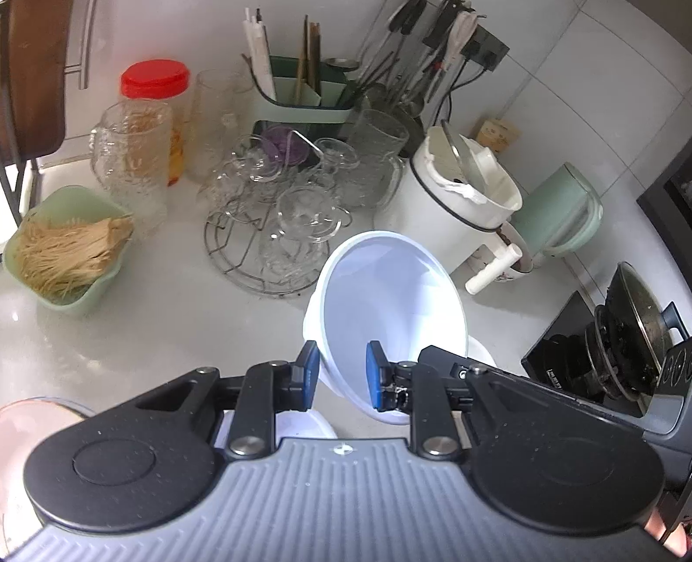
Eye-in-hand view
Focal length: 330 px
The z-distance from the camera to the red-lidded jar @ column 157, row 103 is 286 millimetres.
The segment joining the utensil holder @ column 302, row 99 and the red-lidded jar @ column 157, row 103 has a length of 208 millimetres.
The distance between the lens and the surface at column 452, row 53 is 410 millimetres.
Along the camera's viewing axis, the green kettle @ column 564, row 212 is 587 millimetres out.
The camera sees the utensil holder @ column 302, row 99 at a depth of 416 millimetres.
